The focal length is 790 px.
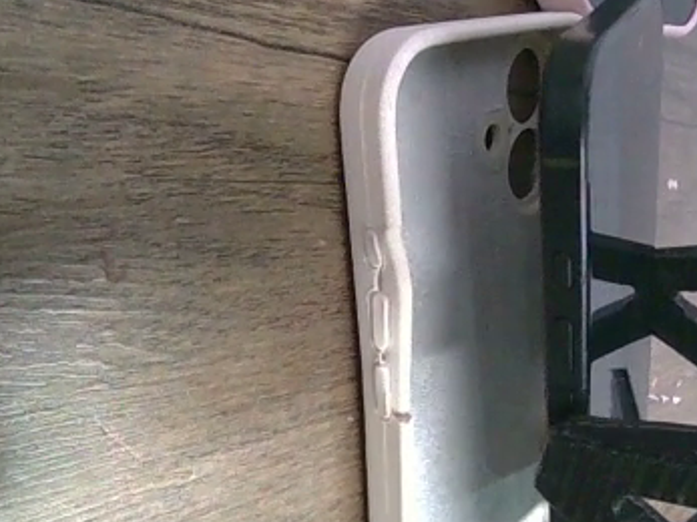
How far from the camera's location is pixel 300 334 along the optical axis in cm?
14.0

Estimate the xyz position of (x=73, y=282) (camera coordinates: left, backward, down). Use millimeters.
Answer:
(37, -107, 3)

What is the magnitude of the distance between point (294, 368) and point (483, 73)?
74mm

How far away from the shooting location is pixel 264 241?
130 millimetres

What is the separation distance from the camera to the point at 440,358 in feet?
0.573

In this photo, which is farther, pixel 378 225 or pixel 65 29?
pixel 378 225

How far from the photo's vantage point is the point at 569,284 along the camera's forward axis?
123 millimetres

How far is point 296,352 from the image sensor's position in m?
0.141

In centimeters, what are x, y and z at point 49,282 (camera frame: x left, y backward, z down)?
(3.9, -10.4, 0.3)

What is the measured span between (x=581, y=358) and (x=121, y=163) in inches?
3.08

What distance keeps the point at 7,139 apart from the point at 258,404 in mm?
61

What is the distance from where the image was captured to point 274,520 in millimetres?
144

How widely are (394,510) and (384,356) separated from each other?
0.034m

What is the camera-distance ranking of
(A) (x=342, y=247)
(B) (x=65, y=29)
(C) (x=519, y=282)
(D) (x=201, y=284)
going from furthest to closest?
(C) (x=519, y=282)
(A) (x=342, y=247)
(D) (x=201, y=284)
(B) (x=65, y=29)

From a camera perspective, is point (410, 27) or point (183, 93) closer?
point (183, 93)

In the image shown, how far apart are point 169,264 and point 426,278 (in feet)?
0.210

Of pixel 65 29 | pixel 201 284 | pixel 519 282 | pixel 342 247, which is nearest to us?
pixel 65 29

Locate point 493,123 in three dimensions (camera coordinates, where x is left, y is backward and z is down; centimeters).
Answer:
(-3.2, -17.2, -3.0)

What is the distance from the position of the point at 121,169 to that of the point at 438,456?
0.106 metres

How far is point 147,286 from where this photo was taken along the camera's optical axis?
0.115 metres

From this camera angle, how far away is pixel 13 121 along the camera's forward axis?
0.319 feet

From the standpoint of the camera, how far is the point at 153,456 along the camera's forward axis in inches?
4.80

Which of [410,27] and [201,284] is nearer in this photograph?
[201,284]
